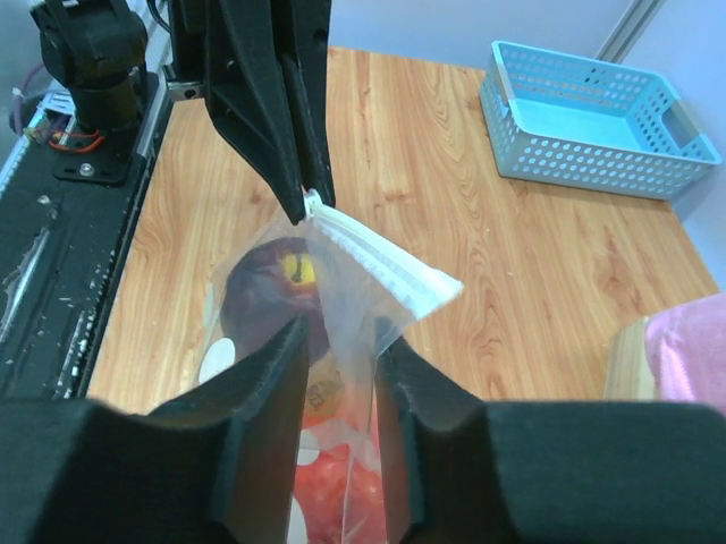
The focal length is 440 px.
Q1. Say the depth of pixel (x=154, y=120).
1: 53.6 cm
2: 32.1 cm
A1. 1

Q2. How far does pixel (x=239, y=231) lie from the point of view of this shot?
1: 47.2 cm
2: 117.3 cm
3: 29.9 cm
4: 74.4 cm
A2. 1

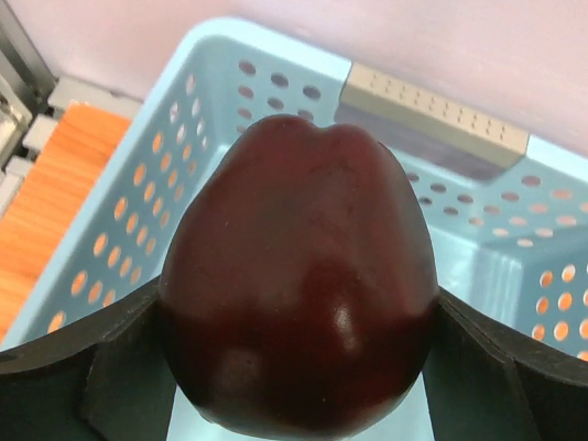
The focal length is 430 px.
Q3. Say the depth of pixel (x=60, y=308).
1: 9.6 cm
2: 14.0 cm
A3. 2

Q4. How far does pixel (x=142, y=393) lie from the point of view of this shot?
1: 14.1 cm
2: 10.0 cm
A4. 2

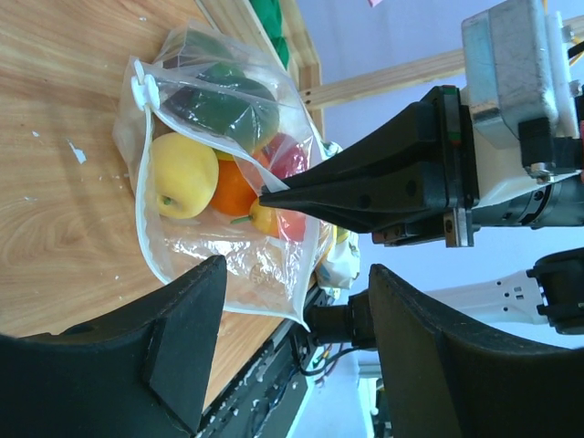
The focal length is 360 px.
Q5. Say the depth of pixel (x=22, y=242).
1: 19.1 cm
2: 30.0 cm
A5. 1

Q6. How far does pixel (x=391, y=286) lie from the point of view of this shot?
1: 11.2 cm
2: 6.2 cm
A6. 1

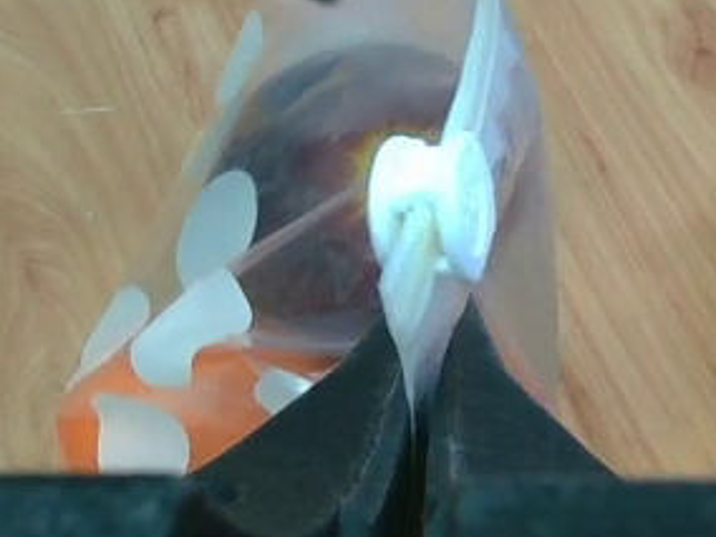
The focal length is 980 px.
Q7. Say the depth of pixel (x=573, y=175).
1: 48.5 cm
2: 93.1 cm
A7. 1

Q8. How far does pixel (x=139, y=397) lie from the point of view of this shot?
1: 19.8 cm
2: 2.9 cm
3: 5.5 cm
4: 10.5 cm
A8. 1

